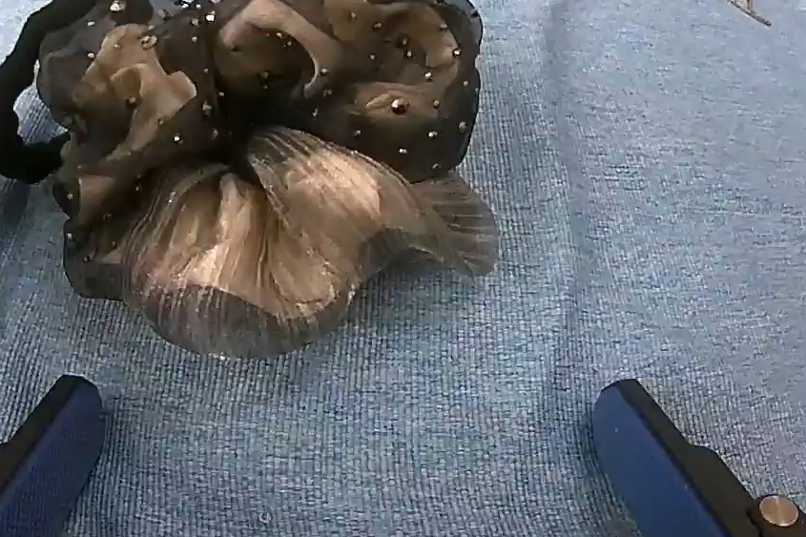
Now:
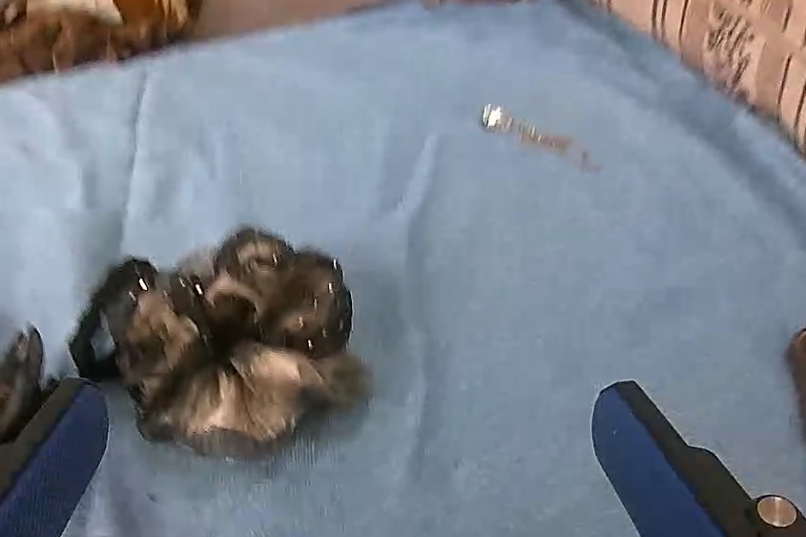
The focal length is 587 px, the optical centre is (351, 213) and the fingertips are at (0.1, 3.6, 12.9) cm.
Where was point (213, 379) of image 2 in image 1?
[211, 190]
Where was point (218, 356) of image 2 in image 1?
[228, 149]
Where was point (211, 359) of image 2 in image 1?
[213, 152]
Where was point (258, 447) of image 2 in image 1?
[275, 335]
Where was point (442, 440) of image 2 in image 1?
[594, 358]
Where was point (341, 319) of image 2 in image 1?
[461, 117]
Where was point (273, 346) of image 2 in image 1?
[333, 145]
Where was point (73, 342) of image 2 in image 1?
out of view
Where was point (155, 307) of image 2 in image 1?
[129, 51]
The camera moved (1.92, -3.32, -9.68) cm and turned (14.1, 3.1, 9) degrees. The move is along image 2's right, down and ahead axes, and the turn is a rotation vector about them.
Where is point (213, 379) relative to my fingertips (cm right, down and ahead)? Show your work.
Match in image 1: (211, 190)
Lens distortion: too large to triangulate
Estimated depth ≈ 19.6 cm
Right of the camera ≈ -4.8 cm
Down from the camera ≈ 5.8 cm
From the fingertips = (right, down, depth) − fingertips = (-4.8, 5.8, 19.6) − (0.1, 3.6, 12.9) = (-4.9, 2.2, 6.7) cm
If I closed now, would that point be between the fingertips? no
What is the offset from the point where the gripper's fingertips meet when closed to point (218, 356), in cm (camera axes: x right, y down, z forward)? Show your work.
Match in image 1: (228, 149)
Lens distortion: too large to triangulate
Estimated depth ≈ 20.1 cm
Right of the camera ≈ -4.7 cm
Down from the camera ≈ 5.1 cm
From the fingertips = (right, down, depth) − fingertips = (-4.7, 5.1, 20.1) − (0.1, 3.6, 12.9) = (-4.8, 1.5, 7.2) cm
If I closed now, would that point be between the fingertips? no
